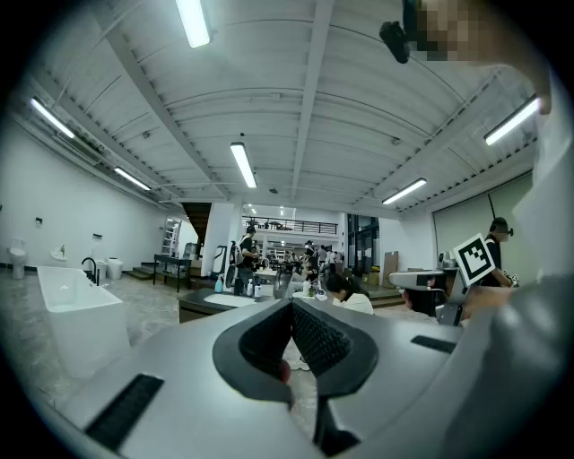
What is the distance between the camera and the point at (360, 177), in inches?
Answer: From the viewpoint of this photo, the point at (360, 177) is 97.9 inches away.
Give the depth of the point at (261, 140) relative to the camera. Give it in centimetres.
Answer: The camera is separated from the point at (261, 140) by 182.1 centimetres.
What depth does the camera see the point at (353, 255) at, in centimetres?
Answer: The camera is separated from the point at (353, 255) by 548.7 centimetres.
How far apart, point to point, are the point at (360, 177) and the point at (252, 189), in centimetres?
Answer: The point at (360, 177) and the point at (252, 189) are 263.0 centimetres apart.
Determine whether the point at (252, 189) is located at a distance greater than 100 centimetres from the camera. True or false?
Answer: True.
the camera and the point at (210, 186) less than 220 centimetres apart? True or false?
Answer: False.
